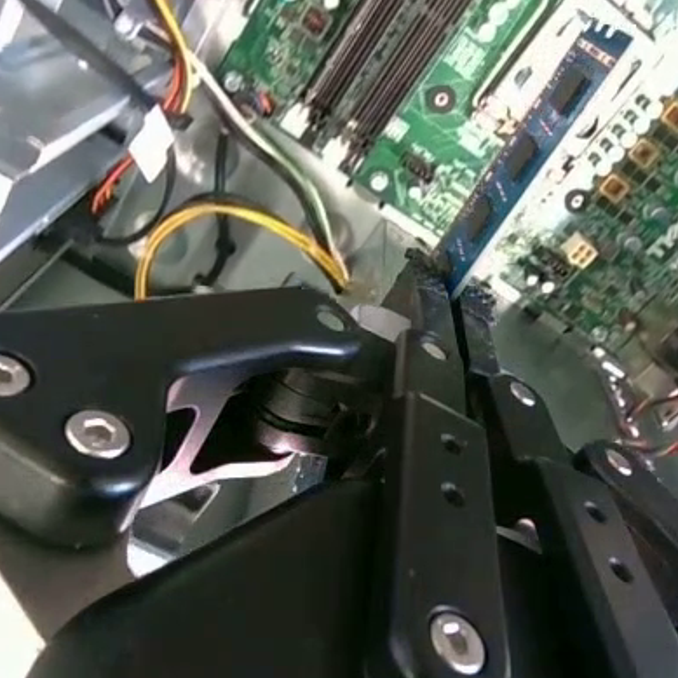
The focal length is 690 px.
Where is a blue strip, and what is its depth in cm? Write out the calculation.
Location: (596, 53)
Opposite edges: (450, 262), (612, 29)
Apparent size = √((612 − 450)² + (262 − 29)²) = 284 px
Actual size ≈ 6.0 cm
Depth = focal length × actual size ÷ apparent size = 690 × 6.0 ÷ 284 = 14.6 cm
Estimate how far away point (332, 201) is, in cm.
31.6
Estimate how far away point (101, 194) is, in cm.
26.6
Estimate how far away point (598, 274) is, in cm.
32.2
